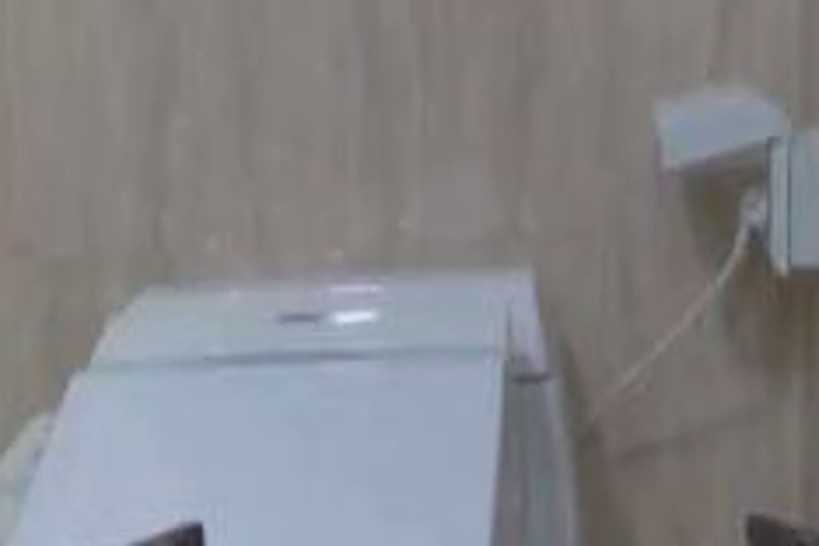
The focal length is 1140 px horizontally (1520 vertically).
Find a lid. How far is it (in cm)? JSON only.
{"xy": [323, 512], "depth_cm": 84.0}
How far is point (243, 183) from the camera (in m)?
1.264
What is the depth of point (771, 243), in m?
1.080
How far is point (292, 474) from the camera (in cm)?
87.0
